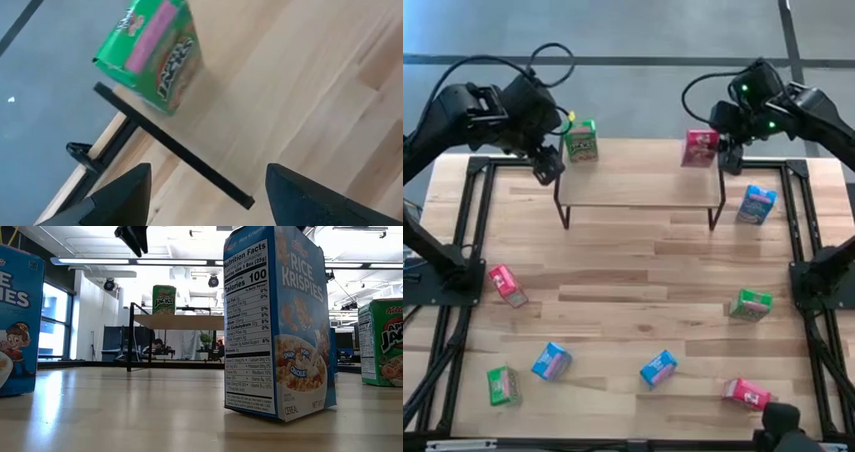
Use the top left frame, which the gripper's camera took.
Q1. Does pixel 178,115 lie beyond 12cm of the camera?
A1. yes

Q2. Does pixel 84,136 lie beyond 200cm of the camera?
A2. no

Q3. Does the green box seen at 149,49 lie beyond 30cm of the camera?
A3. no

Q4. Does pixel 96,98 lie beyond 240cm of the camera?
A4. no

